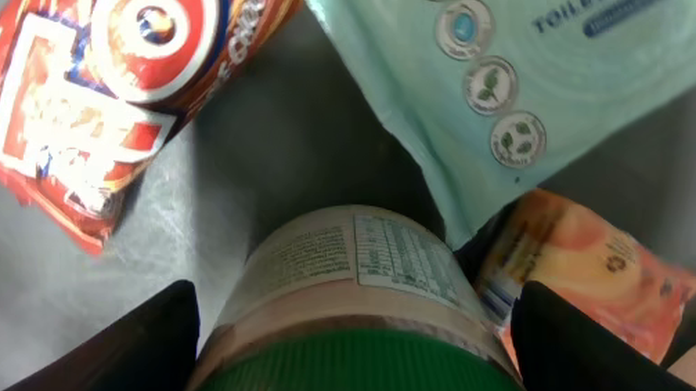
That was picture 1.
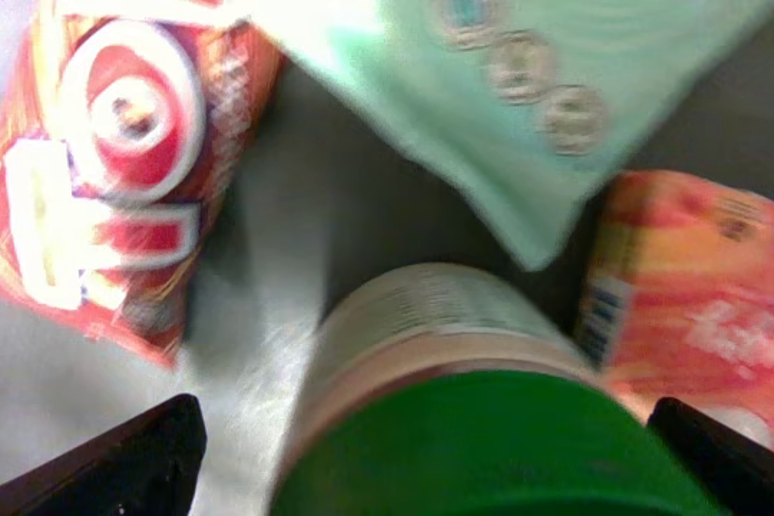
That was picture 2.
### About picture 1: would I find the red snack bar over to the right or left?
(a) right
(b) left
(b) left

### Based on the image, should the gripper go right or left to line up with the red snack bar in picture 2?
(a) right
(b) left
(b) left

